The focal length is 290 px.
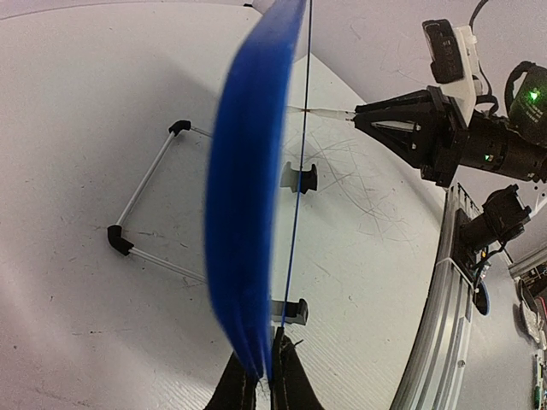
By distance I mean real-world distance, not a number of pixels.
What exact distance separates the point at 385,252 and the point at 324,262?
0.114 m

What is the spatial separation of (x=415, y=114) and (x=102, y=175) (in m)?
0.282

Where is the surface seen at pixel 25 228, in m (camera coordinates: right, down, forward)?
(-0.182, 0.022, 0.167)

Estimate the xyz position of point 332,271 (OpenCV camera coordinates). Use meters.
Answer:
(0.070, 0.075, 0.294)

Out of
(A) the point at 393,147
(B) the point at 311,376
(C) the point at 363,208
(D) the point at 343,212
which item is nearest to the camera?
(B) the point at 311,376

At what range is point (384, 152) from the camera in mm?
526

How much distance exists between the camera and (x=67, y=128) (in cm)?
23.0

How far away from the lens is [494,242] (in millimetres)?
451

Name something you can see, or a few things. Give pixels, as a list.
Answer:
- small green light [532,95]

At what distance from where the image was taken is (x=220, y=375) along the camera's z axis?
18.5 centimetres

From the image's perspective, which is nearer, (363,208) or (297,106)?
(363,208)

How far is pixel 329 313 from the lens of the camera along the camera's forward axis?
0.859 ft

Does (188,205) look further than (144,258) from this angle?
Yes

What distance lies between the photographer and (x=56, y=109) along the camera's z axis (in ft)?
0.762

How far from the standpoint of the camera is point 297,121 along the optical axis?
42.4cm

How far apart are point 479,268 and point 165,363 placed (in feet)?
1.790

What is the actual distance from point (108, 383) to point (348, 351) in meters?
0.211

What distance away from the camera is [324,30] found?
2.129 ft
